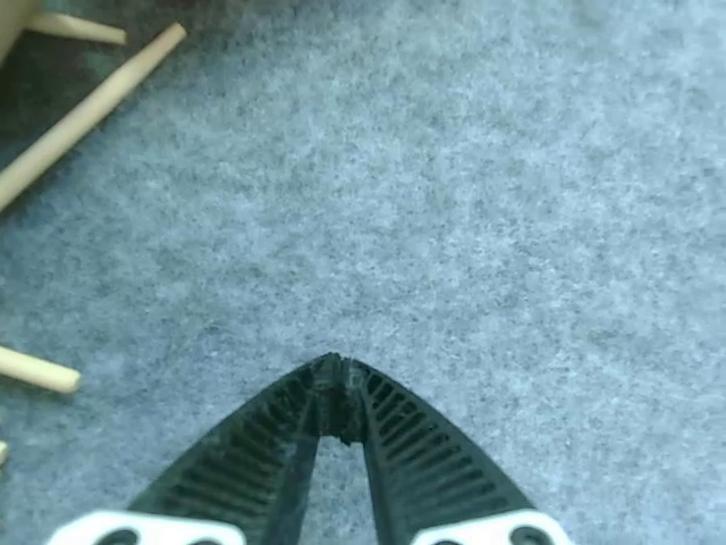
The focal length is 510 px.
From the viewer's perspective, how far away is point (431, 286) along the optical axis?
0.458ft

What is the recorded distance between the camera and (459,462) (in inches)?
3.51

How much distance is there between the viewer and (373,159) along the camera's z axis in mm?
142

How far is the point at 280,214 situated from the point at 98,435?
71mm

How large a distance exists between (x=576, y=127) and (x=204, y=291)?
0.375ft

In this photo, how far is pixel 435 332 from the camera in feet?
0.454

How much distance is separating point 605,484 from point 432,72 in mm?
123

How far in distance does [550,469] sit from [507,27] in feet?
0.412

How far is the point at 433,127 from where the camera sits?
0.145 meters

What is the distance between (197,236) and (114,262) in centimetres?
2.2

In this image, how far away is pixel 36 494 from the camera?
4.86 inches

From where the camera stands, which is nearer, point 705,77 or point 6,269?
point 6,269

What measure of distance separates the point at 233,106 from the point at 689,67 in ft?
0.447

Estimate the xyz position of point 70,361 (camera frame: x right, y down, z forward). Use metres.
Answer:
(-0.076, 0.022, 0.128)

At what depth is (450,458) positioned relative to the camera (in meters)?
0.091

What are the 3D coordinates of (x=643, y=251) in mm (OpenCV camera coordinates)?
(77, -6, 147)

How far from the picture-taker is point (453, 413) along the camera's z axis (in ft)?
0.448

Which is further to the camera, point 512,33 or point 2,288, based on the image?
point 512,33

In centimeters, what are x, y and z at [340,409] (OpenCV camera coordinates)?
(-0.8, 3.0, 11.2)

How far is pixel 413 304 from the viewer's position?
0.455ft
